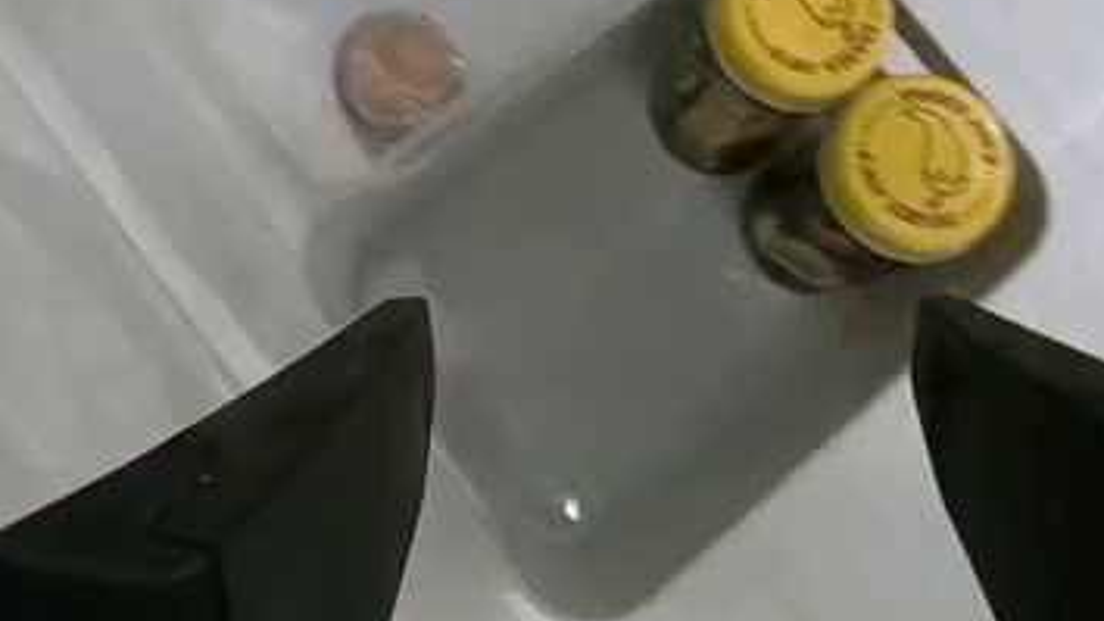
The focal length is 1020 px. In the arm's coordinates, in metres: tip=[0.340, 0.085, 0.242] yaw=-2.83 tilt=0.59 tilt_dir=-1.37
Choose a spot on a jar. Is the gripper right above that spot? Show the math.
Jar: pixel (877, 204)
Where the gripper would land: (567, 384)
Error right in the image ≈ 0.075 m
Error up in the image ≈ 0.043 m
Image right, in the arm's axes = (cos(yaw), sin(yaw)) = (cos(-2.83), sin(-2.83)) = (-0.952, -0.307)
Image up, in the arm's axes = (-sin(yaw), cos(yaw)) = (0.307, -0.952)
Move = error right · image right + error up · image up = 0.075 · (-0.952, -0.307) + 0.043 · (0.307, -0.952) = (-0.058, -0.064) m
New position = tip + move = (0.340, 0.085) + (-0.058, -0.064) = (0.282, 0.021) m
Length of the move = √((-0.058)² + (-0.064)²) = 0.086 m
Lined up (within 0.02 m)? 0.086 ≥ 0.02, so no
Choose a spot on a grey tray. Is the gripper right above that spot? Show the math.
Grey tray: pixel (650, 379)
Where the gripper would land: (567, 384)
Error right in the image ≈ 0.029 m
Error up in the image ≈ 0.001 m
Image right, in the arm's axes = (cos(yaw), sin(yaw)) = (cos(-2.83), sin(-2.83)) = (-0.952, -0.307)
Image up, in the arm's axes = (-sin(yaw), cos(yaw)) = (0.307, -0.952)
Move = error right · image right + error up · image up = 0.029 · (-0.952, -0.307) + 0.001 · (0.307, -0.952) = (-0.027, -0.010) m
New position = tip + move = (0.340, 0.085) + (-0.027, -0.010) = (0.313, 0.075) m
Length of the move = √((-0.027)² + (-0.010)²) = 0.029 m
Lined up (within 0.02 m)? 0.029 ≥ 0.02, so no
